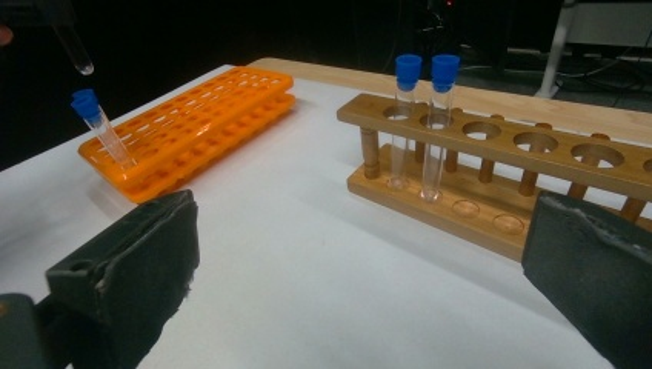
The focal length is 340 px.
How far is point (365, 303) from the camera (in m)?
0.226
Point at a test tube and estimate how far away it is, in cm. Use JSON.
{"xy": [445, 62], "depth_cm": 20.2}
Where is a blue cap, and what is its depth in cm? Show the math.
Pixel: (408, 62)
Edges: (408, 54), (408, 89)
Size in pixels = 89 - 54 = 35 px
Actual size ≈ 2.3 cm
Depth = focal length * actual size / size in pixels = 340 * 2.3 / 35 = 22.3 cm
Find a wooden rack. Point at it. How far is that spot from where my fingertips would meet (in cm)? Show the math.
Where the fingertips would meet: at (351, 203), depth ≈ 11.2 cm
Wooden rack: at (483, 208), depth ≈ 25.3 cm
Ahead = object depth - fingertip depth = 25.3 - 11.2 = 14.1 cm
Right of the fingertips ≈ 11.1 cm
Down from the fingertips ≈ 1.2 cm
Straight-line distance = sqrt(ahead^2 + right^2 + down^2) = sqrt(14.1^2 + 11.1^2 + 1.2^2) = 18.0 cm
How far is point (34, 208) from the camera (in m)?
0.383
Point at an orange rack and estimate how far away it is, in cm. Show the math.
Pixel: (192, 128)
Edges: (105, 177), (292, 84)
Size in pixels = sqrt((292 - 105)^2 + (177 - 84)^2) = 209 px
Actual size ≈ 23.5 cm
Depth = focal length * actual size / size in pixels = 340 * 23.5 / 209 = 38.2 cm
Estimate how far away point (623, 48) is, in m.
1.612
